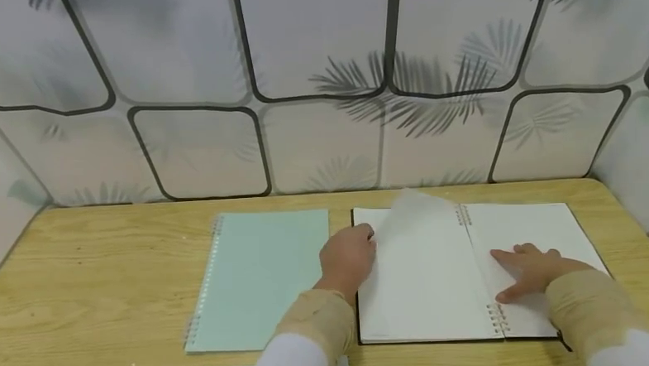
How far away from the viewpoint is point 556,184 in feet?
2.281

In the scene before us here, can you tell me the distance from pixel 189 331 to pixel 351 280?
0.724 ft

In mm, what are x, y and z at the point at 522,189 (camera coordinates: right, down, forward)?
(348, 14, 689)

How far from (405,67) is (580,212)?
38.9cm

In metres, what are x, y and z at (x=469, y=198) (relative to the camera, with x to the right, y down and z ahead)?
(0.248, 0.029, 0.668)

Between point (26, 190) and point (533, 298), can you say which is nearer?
point (533, 298)

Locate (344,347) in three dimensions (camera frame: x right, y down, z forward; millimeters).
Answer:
(21, 187, 394)

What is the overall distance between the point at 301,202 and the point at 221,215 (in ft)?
0.444

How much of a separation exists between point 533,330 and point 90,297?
23.33 inches

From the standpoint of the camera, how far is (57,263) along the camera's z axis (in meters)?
0.597

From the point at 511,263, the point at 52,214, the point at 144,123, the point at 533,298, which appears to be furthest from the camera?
the point at 52,214

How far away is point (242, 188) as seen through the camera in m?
0.698

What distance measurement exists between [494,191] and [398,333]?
347 mm

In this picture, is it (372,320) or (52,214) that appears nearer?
(372,320)

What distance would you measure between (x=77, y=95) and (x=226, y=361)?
1.449ft

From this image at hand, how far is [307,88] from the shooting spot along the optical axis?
0.585 metres

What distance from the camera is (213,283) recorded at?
55.3 cm

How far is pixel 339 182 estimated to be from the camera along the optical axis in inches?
27.82

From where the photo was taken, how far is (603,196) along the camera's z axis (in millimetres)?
669

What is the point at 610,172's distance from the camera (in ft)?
2.191

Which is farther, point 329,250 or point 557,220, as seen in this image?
point 557,220

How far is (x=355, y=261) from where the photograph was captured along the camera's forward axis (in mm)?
496

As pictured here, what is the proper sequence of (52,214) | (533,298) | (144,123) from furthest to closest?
(52,214) > (144,123) > (533,298)
